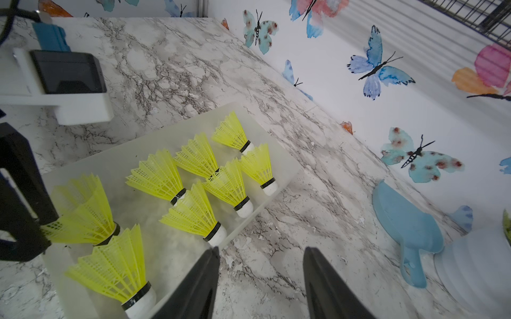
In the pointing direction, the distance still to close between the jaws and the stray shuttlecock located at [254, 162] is 18.5 cm.
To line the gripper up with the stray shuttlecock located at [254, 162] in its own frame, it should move 0.5 cm to the left and 4.2 cm down.
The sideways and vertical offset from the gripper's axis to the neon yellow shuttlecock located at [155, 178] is 12.0 cm to the left and 2.5 cm down.
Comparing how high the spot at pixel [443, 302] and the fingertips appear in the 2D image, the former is lower.
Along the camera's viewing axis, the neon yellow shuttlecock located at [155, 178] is 20.8 cm out.
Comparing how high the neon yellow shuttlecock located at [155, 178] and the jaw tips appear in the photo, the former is higher.
